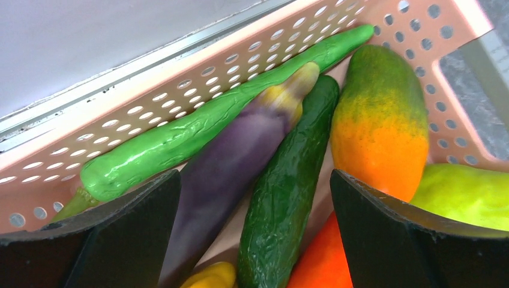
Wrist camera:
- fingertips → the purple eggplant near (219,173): 2.6 centimetres
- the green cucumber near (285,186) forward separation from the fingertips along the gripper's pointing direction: 0.5 centimetres
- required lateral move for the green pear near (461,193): right
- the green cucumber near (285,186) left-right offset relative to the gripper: right by 1.9 centimetres
